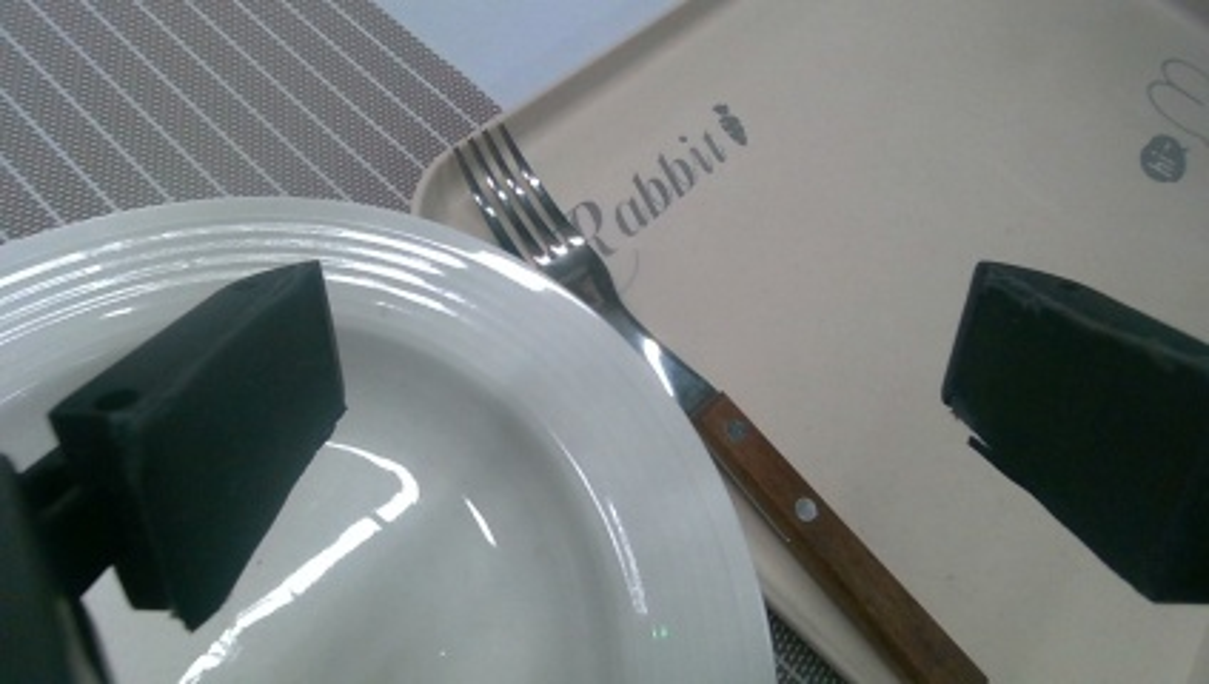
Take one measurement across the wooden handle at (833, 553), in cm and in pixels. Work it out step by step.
Real span ≈ 1.5 cm
Endpoints: (811, 573), (853, 535)
Span in the image = √((853 − 811)² + (573 − 535)²) = 57 px
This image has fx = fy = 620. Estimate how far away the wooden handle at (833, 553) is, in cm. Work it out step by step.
Distance from the camera = focal length × real span ÷ span in the image = 620 × 1.5 ÷ 57 = 16.3 cm
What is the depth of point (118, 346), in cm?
13.7
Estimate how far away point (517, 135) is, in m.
0.209
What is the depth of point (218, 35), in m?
0.215
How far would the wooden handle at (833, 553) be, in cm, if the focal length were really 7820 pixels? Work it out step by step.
Distance from the camera = focal length × real span ÷ span in the image = 7820 × 1.5 ÷ 57 = 205.8 cm
